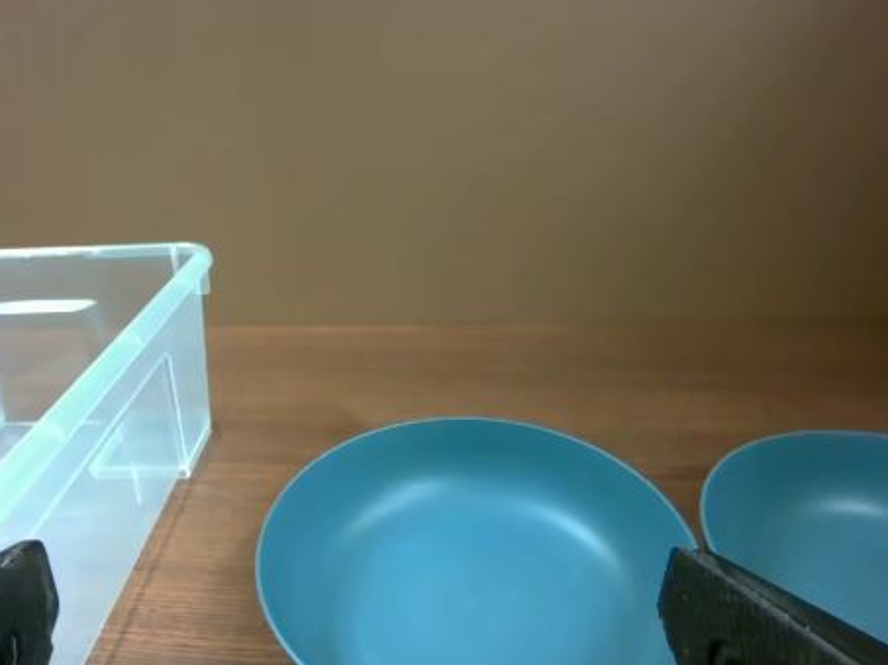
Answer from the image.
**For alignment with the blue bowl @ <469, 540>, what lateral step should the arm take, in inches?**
right by 2.0 in

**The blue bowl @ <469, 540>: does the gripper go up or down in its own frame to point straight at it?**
down

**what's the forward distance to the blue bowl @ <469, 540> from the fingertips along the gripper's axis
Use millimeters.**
206 mm

